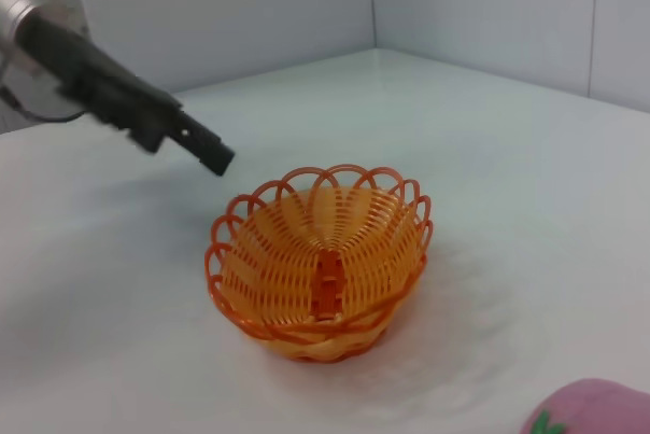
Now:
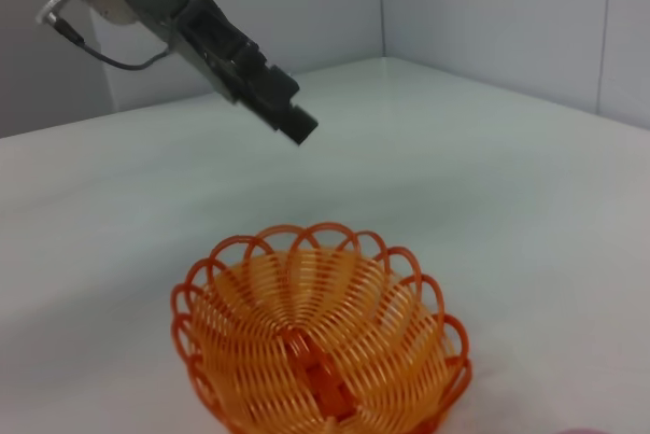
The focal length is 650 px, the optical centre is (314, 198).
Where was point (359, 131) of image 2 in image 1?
[356, 119]
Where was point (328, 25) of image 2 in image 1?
[321, 18]
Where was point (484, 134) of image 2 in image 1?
[479, 119]
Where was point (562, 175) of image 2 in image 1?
[557, 155]
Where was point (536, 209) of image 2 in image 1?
[533, 187]
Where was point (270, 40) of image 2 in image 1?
[263, 33]
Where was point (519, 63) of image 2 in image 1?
[511, 50]
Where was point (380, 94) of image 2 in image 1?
[374, 84]
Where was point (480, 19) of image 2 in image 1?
[472, 9]
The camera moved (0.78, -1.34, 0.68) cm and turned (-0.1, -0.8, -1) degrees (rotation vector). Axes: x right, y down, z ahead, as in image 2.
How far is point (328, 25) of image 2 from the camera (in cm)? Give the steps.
Match in image 1: (321, 18)
Lens distortion: small
Corrected for the turn = (321, 18) rotated by (0.1, 0.8, 1) degrees = (333, 17)
Disparity in y = 17 - 25 = -8 px, too small to triangulate
Depth by eye ≈ 93.8 cm
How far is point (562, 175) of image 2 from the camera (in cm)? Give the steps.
Match in image 1: (557, 155)
Lens distortion: small
Corrected for the turn = (557, 155) rotated by (0.1, 0.8, 1) degrees = (568, 158)
Disparity in y = 158 - 175 = -17 px
Pixels from centre = 158 - 198 = -40 px
Depth = (focal length · move down - pixels from centre · move ahead) / disparity = (650 · (-1.34) - (-40) · 0.68) / (-17) = (-871 - (-27.2)) / (-17) = -843.8 / (-17) = 49.6 cm
